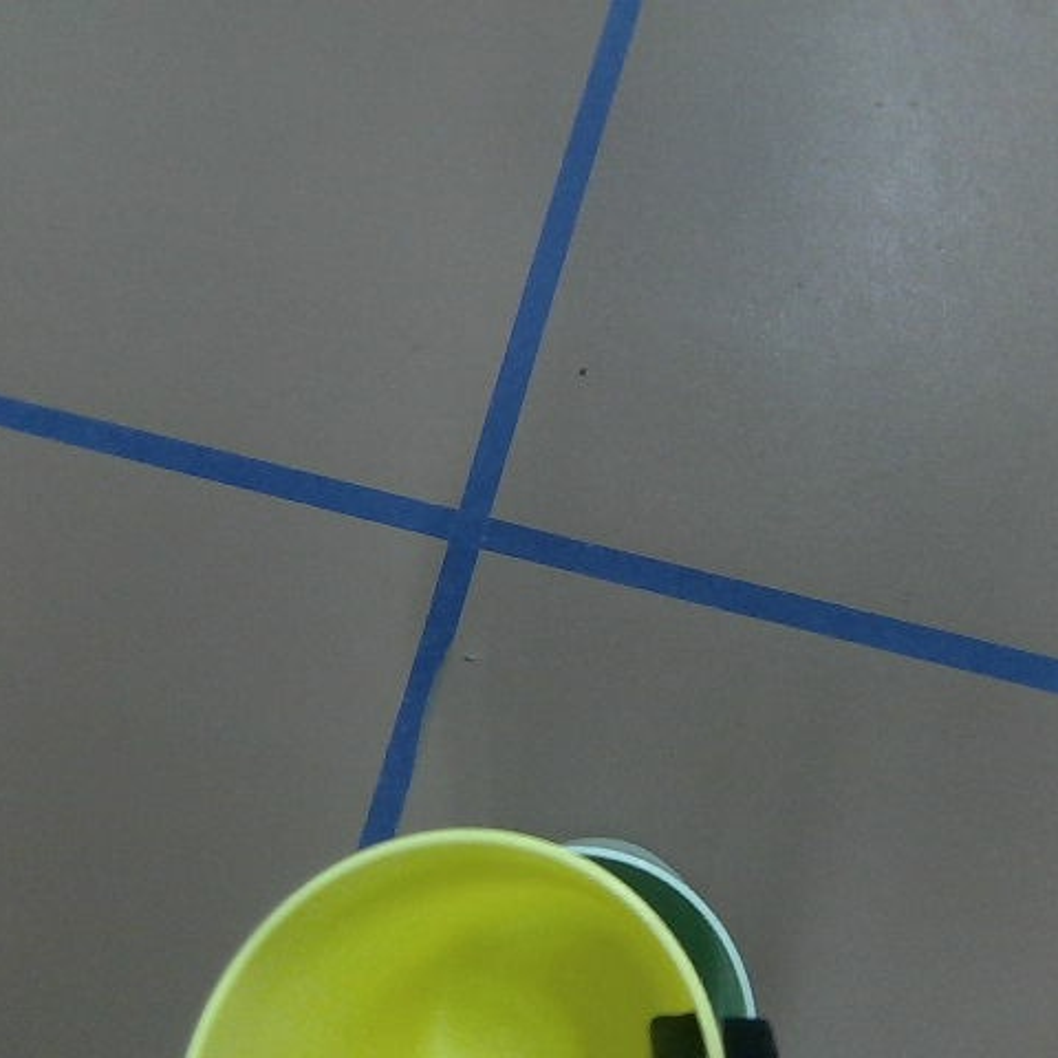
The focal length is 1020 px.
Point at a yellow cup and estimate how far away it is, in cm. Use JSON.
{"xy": [444, 942], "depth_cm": 20.5}
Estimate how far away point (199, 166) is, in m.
0.339
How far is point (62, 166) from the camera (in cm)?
34.1
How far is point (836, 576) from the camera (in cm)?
31.0
